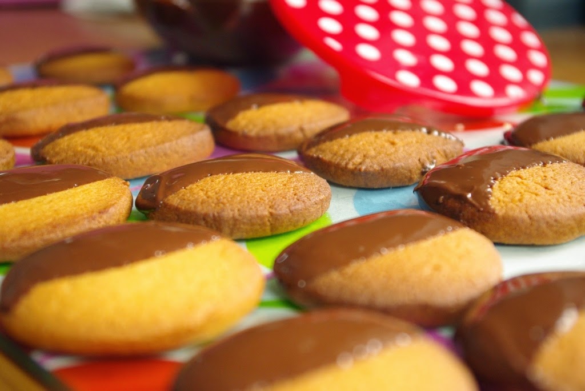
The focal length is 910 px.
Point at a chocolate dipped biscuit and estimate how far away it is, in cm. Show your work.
Position in the image: (327, 356)
Endpoints: (184, 365), (453, 356)
Size in pixels = √((453 - 184)² + (365 - 356)²) = 269 px
True size ≈ 5.7 cm
Distance = focal length × true size / size in pixels = 910 × 5.7 / 269 = 19.3 cm
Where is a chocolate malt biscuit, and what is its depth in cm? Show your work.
Position in the image: (391, 266)
Endpoints: (275, 266), (500, 267)
Size in pixels = √((500 - 275)² + (267 - 266)²) = 225 px
True size ≈ 5.6 cm
Distance = focal length × true size / size in pixels = 910 × 5.6 / 225 = 22.6 cm
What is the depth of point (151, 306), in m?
0.21
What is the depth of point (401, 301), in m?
0.22
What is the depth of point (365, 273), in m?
0.22
